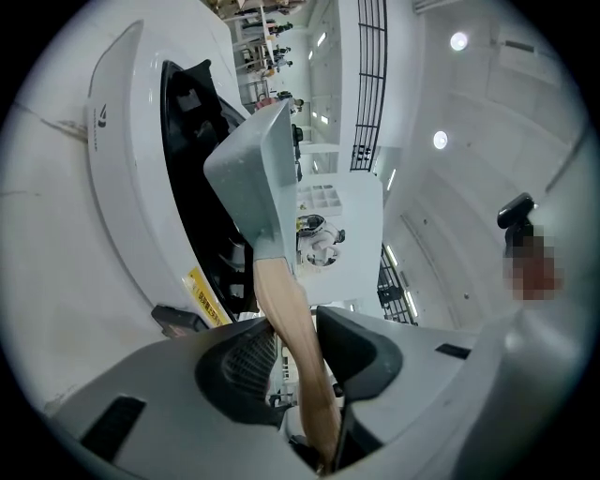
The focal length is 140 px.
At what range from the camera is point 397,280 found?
3846 millimetres

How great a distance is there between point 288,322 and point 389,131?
5.386m

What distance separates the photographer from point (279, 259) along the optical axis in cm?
9.4

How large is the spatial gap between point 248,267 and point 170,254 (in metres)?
0.083

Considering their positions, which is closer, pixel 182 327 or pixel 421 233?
pixel 182 327

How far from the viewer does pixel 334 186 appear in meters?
3.613

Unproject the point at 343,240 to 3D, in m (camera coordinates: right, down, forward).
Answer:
(0.715, 0.035, 2.218)

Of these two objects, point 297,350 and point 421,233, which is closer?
point 297,350

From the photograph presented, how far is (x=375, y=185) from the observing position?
367.0 centimetres

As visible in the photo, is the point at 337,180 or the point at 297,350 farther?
the point at 337,180

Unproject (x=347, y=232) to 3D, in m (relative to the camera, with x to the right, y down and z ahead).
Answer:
(0.955, -0.106, 2.720)

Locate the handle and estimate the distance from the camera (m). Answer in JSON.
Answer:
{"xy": [290, 327], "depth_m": 0.085}

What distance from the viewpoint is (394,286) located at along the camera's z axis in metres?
3.747

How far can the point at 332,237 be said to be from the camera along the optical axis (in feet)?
6.616

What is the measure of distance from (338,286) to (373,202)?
2274 millimetres

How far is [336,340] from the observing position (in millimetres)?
80

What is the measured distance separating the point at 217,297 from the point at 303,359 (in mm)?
82

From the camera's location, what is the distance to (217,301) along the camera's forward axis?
103 millimetres

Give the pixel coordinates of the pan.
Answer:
(259, 178)
